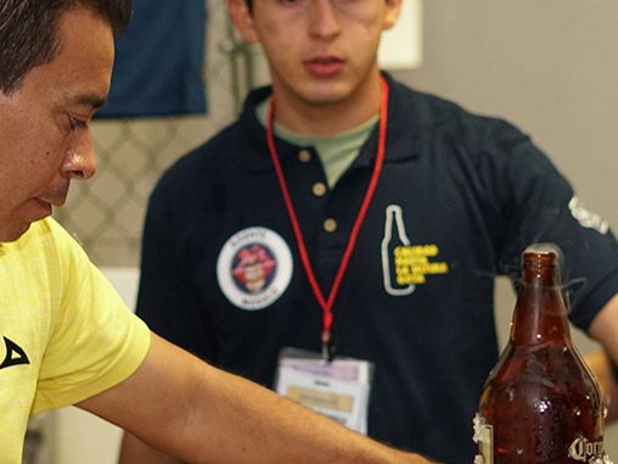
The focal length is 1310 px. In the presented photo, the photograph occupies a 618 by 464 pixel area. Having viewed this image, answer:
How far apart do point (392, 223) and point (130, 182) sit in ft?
5.10

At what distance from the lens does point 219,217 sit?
205 cm

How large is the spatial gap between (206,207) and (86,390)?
590 mm

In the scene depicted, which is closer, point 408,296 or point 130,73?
point 408,296

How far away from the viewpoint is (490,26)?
3126 mm

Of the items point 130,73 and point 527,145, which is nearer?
point 527,145

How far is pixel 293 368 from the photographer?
1.97 meters

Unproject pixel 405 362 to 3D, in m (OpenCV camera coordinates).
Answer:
(0.14, 0.19, 1.94)

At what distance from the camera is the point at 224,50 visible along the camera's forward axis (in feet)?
9.92

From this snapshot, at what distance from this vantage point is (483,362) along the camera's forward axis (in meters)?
1.98

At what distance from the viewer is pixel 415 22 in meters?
2.92

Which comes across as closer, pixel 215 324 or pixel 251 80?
pixel 215 324

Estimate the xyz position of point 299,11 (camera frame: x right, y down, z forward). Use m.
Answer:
(-0.01, -0.35, 2.06)

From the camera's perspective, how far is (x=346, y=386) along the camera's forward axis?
6.35 ft

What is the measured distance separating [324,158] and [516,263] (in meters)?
0.34

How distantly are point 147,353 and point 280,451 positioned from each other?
0.65 feet

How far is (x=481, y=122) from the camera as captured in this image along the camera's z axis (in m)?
2.06

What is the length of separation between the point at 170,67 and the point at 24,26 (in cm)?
182

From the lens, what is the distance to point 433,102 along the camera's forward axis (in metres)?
2.11

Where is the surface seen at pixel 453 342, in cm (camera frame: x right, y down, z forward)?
(21, 16, 196)

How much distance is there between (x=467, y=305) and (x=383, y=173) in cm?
24
